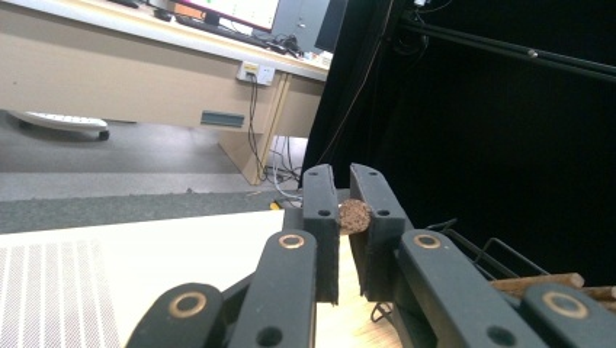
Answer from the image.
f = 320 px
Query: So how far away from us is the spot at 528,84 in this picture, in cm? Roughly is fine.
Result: 107
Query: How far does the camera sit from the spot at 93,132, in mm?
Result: 1748
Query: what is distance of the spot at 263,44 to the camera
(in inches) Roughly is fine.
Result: 64
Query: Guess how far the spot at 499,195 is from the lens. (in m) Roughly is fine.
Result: 1.15
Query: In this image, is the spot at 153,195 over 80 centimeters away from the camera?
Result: Yes.
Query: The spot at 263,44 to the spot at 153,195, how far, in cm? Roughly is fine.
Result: 93
